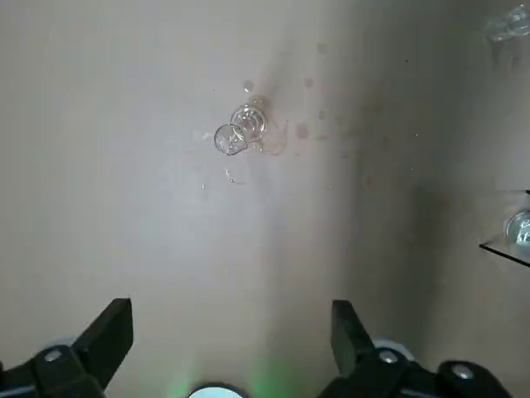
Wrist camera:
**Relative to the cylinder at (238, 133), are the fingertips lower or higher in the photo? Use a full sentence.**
In the photo, the fingertips appear lower than the cylinder at (238, 133).

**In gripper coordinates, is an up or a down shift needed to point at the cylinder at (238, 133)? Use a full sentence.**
For pointing at the cylinder at (238, 133), the required vertical shift in gripper coordinates is up.

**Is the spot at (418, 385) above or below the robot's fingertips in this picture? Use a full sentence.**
In the picture, the spot at (418, 385) is below the robot's fingertips.

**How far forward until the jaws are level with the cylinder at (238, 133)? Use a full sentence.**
Depth-wise, along the approach, the cylinder at (238, 133) lies in front of the fingers by 415 mm.

